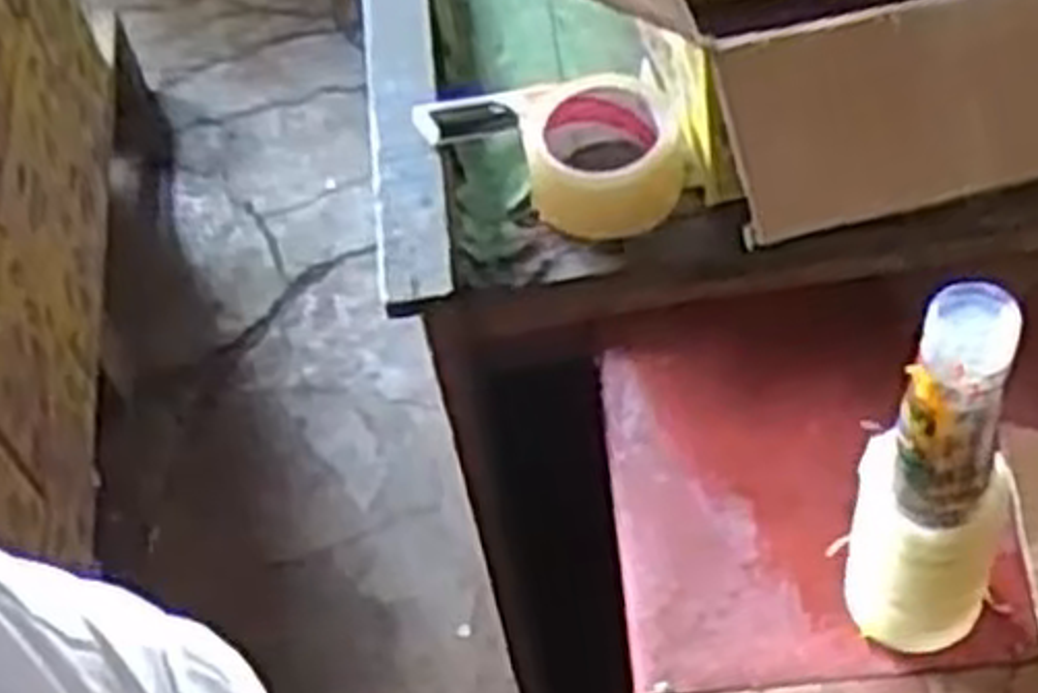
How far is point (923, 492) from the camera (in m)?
0.698
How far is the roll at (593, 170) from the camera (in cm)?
94.9
